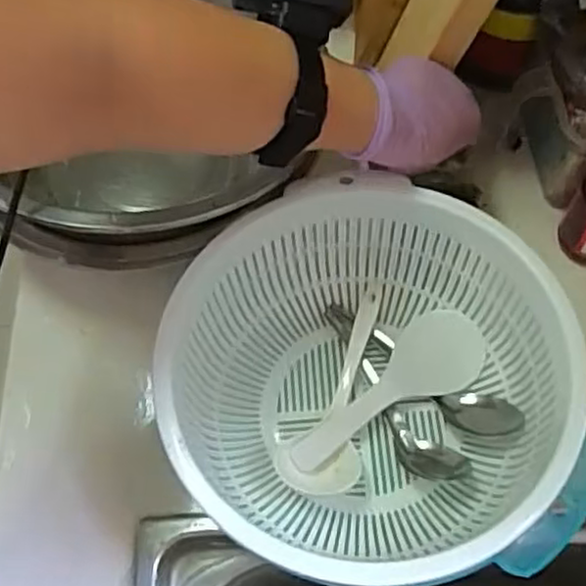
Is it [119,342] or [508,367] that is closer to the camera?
[508,367]

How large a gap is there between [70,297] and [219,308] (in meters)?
0.154

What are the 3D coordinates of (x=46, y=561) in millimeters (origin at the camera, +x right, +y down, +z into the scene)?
(-189, 205, 542)

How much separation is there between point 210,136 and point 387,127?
128 mm

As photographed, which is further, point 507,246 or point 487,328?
point 487,328

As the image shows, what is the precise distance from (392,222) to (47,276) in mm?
291

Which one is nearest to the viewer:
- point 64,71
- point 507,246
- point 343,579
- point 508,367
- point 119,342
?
point 64,71

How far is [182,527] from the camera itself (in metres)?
0.518

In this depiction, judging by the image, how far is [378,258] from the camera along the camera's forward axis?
0.576 m

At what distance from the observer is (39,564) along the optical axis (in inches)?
21.33

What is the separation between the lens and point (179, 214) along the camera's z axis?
1.595ft

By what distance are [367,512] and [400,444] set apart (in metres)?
0.055

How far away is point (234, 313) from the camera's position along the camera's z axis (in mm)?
546

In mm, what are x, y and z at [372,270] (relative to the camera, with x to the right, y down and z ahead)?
(65, -18, 582)

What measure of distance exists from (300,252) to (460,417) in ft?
0.581

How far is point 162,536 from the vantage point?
0.514 metres

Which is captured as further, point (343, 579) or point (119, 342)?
point (119, 342)

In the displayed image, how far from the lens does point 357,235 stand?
0.554 m

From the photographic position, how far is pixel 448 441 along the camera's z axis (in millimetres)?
526

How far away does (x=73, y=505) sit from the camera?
0.556 m

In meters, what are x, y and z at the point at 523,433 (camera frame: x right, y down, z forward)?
(0.164, 0.100, 0.502)

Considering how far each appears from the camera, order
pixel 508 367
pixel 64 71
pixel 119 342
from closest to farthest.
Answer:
1. pixel 64 71
2. pixel 508 367
3. pixel 119 342

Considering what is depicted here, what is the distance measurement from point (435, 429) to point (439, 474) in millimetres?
45
